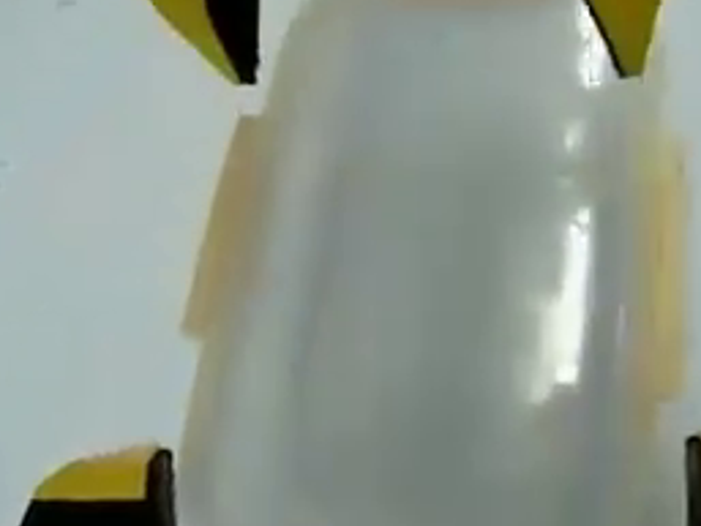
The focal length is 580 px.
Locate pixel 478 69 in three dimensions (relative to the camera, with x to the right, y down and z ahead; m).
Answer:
(0.051, -0.078, 0.220)

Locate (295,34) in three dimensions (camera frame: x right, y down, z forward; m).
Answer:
(-0.027, -0.106, 0.255)

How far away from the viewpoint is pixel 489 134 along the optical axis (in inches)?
8.29

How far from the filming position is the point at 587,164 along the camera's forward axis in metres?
0.195

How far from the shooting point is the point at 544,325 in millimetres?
186

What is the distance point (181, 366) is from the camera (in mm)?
223

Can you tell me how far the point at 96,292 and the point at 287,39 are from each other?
14.7 centimetres

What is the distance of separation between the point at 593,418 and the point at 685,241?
0.228 ft

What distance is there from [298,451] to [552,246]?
0.115m

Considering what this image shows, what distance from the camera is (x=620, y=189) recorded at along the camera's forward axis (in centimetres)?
18.9

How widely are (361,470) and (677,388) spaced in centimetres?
10.9

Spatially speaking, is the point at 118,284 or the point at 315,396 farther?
the point at 118,284

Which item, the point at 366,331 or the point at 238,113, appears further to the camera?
the point at 238,113

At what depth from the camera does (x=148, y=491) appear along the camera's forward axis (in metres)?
0.092

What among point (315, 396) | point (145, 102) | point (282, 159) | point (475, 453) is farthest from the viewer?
point (145, 102)

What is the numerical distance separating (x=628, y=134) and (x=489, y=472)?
5.16 inches

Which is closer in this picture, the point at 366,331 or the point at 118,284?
the point at 366,331

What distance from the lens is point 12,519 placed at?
230mm

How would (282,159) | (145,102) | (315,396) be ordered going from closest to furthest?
(315,396), (282,159), (145,102)

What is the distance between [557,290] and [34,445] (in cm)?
24.0

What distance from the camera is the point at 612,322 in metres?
0.178

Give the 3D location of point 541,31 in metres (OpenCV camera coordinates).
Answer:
(0.078, -0.095, 0.216)

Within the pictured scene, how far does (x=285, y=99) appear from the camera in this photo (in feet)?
0.803
